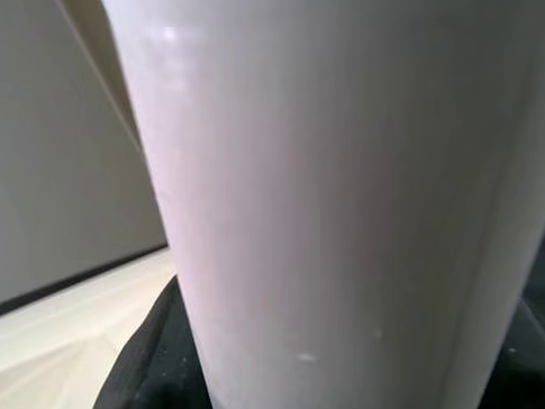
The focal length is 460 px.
**Question:** How much is the distance from the leg near [341, 179] to the spot at pixel [434, 176] in millimeters?
**Answer:** 9 mm.

**Question:** How far apart are the spot at pixel [498, 164] and the spot at pixel [202, 135] in real space, point to point in millimeters?
**Answer:** 29 mm.

**Question:** What distance is the leg near [341, 179] from the camera at in millimeters?
**Answer:** 43 mm.

**Question:** Depth reading at the spot at pixel [384, 94] in millimeters?
**Answer:** 39 mm.

**Question:** Is the spot at pixel [348, 148] less than 26 mm away from where the picture was taken? Write 1 for yes and 0 for no.
**Answer:** 0

